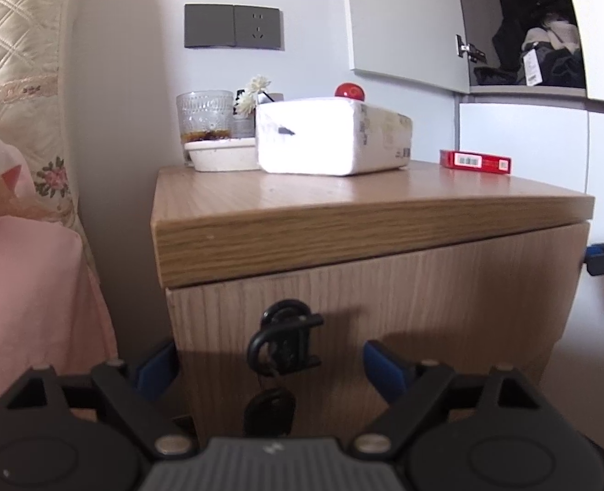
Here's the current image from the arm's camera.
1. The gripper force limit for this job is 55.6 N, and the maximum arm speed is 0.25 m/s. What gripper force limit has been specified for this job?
55.6 N
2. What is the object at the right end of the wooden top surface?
A small red box
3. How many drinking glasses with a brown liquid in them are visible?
There is one such glass.
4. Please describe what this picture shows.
A gripper faces a wooden bedside cabinet with a black lock on its front and a glass, a white package and a red box on top, with pink bedding to the left and an open cupboard behind.
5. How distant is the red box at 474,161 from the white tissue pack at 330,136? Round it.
About 10 inches
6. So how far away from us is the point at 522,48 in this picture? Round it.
About 27 inches
